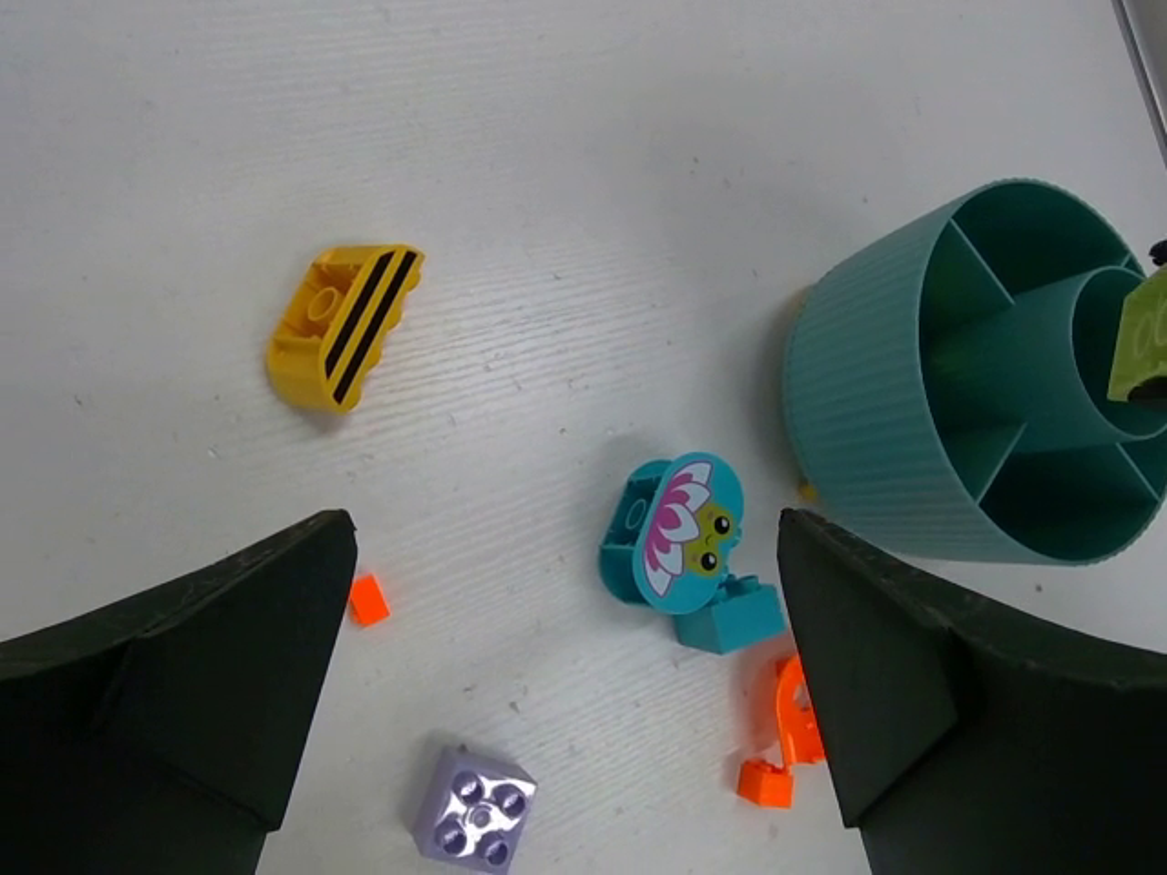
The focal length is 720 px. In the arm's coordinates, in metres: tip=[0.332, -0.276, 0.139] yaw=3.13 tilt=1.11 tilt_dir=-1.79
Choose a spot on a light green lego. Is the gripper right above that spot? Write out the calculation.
Light green lego: pixel (1140, 347)
Where the gripper would land: (444, 549)
Offset right in the image ≈ 0.156 m
Offset up in the image ≈ 0.049 m
Image right, in the arm's axes = (cos(yaw), sin(yaw)) = (cos(3.13), sin(3.13)) = (-1.000, 0.012)
Image up, in the arm's axes = (-sin(yaw), cos(yaw)) = (-0.012, -1.000)
Move = offset right × image right + offset up × image up = 0.156 × (-1.000, 0.012) + 0.049 × (-0.012, -1.000) = (-0.157, -0.047) m
New position = tip + move = (0.332, -0.276) + (-0.157, -0.047) = (0.175, -0.323) m
Length of the move = √((-0.157)² + (-0.047)²) = 0.164 m
Lined up (within 0.02 m)? 0.164 ≥ 0.02, so no
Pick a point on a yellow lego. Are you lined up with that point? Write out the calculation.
Yellow lego: pixel (341, 310)
Where the gripper would land: (444, 549)
Offset right in the image ≈ -0.043 m
Offset up in the image ≈ 0.074 m
Image right, in the arm's axes = (cos(yaw), sin(yaw)) = (cos(3.13), sin(3.13)) = (-1.000, 0.012)
Image up, in the arm's axes = (-sin(yaw), cos(yaw)) = (-0.012, -1.000)
Move = offset right × image right + offset up × image up = -0.043 × (-1.000, 0.012) + 0.074 × (-0.012, -1.000) = (0.042, -0.075) m
New position = tip + move = (0.332, -0.276) + (0.042, -0.075) = (0.374, -0.351) m
Length of the move = √(0.042² + (-0.075)²) = 0.086 m
Lined up (within 0.02 m)? 0.086 ≥ 0.02, so no
